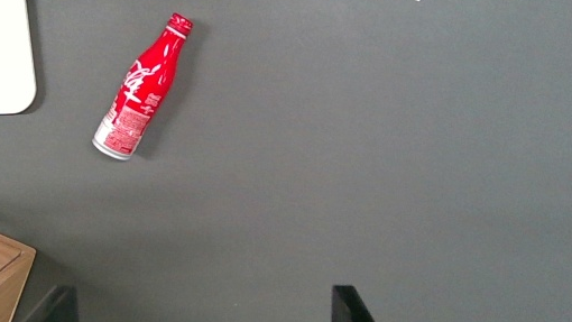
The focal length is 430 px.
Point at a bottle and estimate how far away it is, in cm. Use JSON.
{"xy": [148, 80], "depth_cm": 50.2}
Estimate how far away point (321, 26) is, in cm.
53.8
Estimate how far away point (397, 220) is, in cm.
58.1
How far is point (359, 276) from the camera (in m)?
0.597
